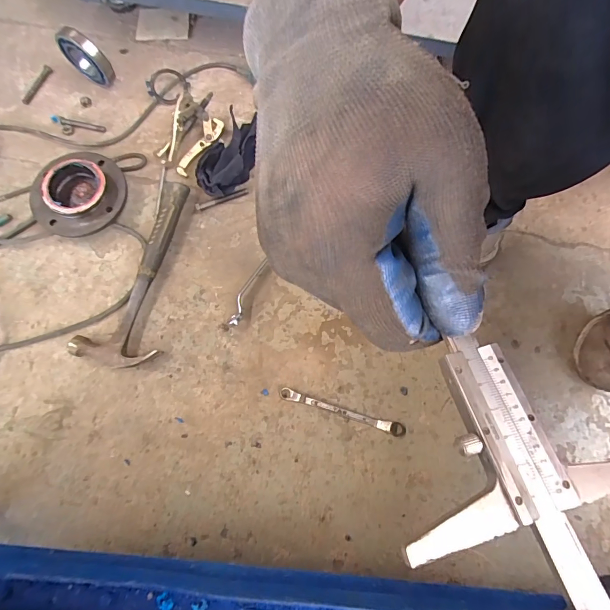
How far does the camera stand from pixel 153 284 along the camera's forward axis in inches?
24.13

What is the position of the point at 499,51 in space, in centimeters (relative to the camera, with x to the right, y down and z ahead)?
(12.2, -15.9, 22.5)

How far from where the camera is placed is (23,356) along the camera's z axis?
0.58 metres

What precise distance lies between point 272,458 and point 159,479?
0.17m

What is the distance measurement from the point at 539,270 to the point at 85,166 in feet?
2.62

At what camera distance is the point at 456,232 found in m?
0.13

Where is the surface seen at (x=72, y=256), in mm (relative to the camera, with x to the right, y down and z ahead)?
(-399, -84, 615)

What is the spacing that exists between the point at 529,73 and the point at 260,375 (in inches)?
19.19

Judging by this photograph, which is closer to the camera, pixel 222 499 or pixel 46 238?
pixel 222 499

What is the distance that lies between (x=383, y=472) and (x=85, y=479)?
0.45 metres

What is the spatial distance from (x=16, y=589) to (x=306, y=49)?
0.47 m

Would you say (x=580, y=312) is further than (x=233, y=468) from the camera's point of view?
Yes

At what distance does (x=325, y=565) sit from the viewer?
0.51 m

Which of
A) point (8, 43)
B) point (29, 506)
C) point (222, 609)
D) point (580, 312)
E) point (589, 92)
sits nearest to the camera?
point (589, 92)

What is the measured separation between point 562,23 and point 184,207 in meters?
0.58

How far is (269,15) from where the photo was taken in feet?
0.46

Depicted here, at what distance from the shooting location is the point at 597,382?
0.56 metres

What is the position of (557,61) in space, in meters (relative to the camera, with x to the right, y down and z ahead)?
(0.138, -0.133, 0.196)

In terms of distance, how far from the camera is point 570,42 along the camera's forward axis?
185 millimetres

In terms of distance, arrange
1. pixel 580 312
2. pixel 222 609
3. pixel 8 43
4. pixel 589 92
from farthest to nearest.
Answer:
pixel 8 43, pixel 580 312, pixel 222 609, pixel 589 92

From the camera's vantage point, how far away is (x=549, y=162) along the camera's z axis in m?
0.25

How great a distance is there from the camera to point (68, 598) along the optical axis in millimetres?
320

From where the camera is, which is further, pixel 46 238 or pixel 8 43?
pixel 8 43
